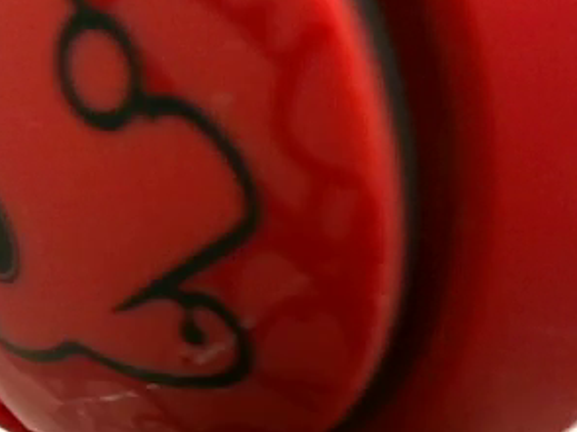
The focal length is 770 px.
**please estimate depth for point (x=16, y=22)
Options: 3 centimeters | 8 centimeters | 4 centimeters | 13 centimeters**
8 centimeters

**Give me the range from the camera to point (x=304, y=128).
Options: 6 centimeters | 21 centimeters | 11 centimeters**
6 centimeters

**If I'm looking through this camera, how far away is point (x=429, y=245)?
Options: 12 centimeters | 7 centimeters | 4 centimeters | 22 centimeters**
7 centimeters

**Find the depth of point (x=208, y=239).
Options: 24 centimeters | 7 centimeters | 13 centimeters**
7 centimeters

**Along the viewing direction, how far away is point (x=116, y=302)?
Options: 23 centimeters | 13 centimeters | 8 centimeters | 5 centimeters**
8 centimeters

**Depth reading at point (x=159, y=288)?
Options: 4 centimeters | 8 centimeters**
8 centimeters

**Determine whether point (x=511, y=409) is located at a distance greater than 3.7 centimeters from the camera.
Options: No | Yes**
Yes

